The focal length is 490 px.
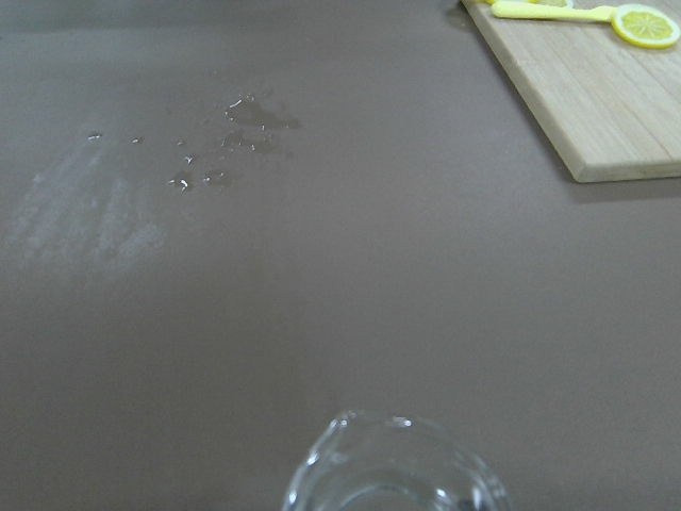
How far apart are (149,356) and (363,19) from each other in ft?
1.403

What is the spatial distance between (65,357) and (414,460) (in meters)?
0.184

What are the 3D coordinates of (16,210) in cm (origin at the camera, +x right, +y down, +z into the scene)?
(-21.9, -2.9, 33.0)

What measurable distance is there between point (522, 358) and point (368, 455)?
0.099m

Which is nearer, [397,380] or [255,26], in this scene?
[397,380]

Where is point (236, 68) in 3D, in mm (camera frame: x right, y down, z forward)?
(-98, -173, 458)

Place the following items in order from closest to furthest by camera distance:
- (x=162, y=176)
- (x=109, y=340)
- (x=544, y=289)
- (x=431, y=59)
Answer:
(x=109, y=340) < (x=544, y=289) < (x=162, y=176) < (x=431, y=59)

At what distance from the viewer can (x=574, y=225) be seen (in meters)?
0.321

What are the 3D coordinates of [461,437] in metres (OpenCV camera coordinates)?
(0.055, 0.085, 0.228)

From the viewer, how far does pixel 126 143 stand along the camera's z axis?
38.0cm

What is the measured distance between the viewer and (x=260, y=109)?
41.3 centimetres

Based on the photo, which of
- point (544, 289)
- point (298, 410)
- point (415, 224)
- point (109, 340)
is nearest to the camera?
point (298, 410)

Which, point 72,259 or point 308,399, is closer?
point 308,399

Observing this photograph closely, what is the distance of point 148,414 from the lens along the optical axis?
9.25 inches

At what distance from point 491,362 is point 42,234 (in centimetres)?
28.4

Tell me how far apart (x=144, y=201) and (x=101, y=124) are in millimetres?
111

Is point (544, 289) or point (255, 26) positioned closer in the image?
point (544, 289)

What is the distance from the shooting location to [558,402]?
0.785 ft

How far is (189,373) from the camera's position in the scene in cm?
25.0

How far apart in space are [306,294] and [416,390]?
0.270 ft

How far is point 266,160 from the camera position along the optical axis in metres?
0.366

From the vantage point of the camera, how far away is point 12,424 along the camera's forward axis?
0.760 ft

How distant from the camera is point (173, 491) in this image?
212 millimetres
